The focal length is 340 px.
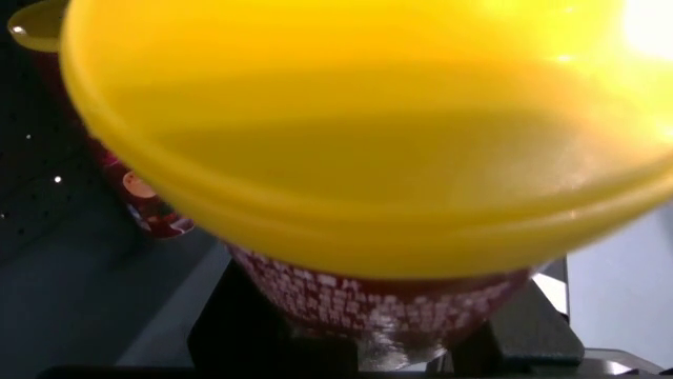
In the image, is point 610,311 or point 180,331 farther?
point 610,311

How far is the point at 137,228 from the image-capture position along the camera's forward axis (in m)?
0.352

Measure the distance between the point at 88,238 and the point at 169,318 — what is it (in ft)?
0.411

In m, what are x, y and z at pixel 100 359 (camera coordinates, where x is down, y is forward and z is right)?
(0.133, 0.271, -0.189)

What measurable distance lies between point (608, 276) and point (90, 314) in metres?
0.674

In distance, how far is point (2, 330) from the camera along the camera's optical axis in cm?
27.7

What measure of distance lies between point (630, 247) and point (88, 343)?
0.768 metres

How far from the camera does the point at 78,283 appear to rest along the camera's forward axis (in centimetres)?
30.5

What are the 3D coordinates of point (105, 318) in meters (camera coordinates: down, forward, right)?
(0.106, 0.289, -0.197)

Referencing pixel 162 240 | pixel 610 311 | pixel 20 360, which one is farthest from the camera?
pixel 610 311

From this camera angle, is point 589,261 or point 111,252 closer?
point 111,252

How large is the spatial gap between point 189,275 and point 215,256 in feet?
0.097

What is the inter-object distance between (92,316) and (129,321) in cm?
3.2

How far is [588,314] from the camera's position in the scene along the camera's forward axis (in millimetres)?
467

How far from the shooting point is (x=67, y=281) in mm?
305

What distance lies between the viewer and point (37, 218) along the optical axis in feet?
1.067

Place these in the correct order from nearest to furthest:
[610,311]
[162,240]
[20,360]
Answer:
[20,360], [162,240], [610,311]

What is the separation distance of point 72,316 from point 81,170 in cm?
15.0

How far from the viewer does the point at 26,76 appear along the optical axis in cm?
27.9

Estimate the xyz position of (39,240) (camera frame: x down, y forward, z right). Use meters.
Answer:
(0.045, 0.328, -0.288)

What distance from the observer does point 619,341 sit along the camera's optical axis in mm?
452

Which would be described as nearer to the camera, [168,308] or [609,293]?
[168,308]

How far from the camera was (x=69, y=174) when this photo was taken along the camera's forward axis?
0.342 m
